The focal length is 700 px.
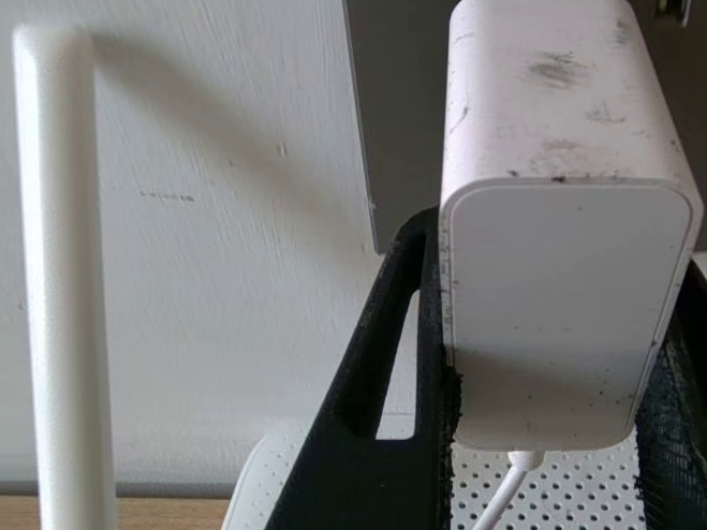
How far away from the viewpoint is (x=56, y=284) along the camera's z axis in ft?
0.50

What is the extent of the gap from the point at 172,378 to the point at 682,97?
0.17 meters

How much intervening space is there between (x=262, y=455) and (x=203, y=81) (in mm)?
116

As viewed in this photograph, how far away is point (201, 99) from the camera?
0.524ft

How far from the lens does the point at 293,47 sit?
14.8 centimetres

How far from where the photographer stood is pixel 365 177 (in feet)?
0.51

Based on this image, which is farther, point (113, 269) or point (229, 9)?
point (113, 269)

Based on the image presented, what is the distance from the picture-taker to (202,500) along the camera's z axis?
25.5 centimetres

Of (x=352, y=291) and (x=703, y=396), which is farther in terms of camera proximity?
(x=352, y=291)

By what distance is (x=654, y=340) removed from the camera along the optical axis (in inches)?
3.44

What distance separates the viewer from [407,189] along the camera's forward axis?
6.03 inches

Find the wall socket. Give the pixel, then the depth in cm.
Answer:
(388, 28), 13.1 cm

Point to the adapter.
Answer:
(566, 221)

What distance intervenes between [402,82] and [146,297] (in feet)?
0.34

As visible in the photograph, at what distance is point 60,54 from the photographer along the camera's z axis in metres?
0.15

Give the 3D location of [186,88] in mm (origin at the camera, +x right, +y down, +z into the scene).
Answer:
(-35, -38, 159)

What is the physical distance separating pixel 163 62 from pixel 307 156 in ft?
0.12

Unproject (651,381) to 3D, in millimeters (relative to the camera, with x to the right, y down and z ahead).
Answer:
(41, 16, 92)

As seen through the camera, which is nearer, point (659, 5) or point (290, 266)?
point (659, 5)
